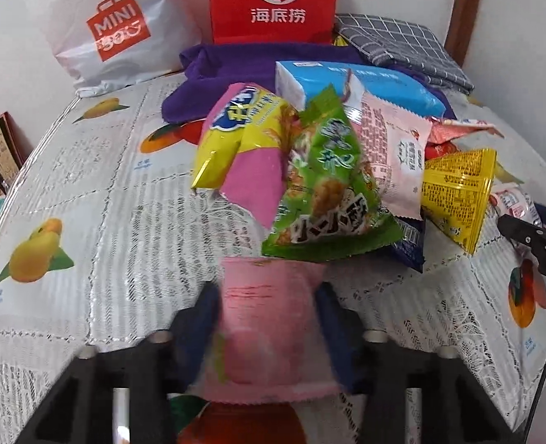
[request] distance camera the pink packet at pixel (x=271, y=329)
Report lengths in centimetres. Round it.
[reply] The pink packet at pixel (x=271, y=329) sits about 10 centimetres away.
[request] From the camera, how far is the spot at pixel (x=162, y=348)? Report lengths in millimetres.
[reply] Somewhere near 68 millimetres.
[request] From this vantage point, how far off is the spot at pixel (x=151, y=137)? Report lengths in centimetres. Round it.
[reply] I'd say 22 centimetres.
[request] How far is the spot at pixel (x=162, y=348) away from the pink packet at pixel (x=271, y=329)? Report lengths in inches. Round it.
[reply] Looks like 2 inches.
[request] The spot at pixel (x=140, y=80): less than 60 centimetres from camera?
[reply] yep
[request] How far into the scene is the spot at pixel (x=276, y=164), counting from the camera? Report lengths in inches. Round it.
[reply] That's 5 inches.
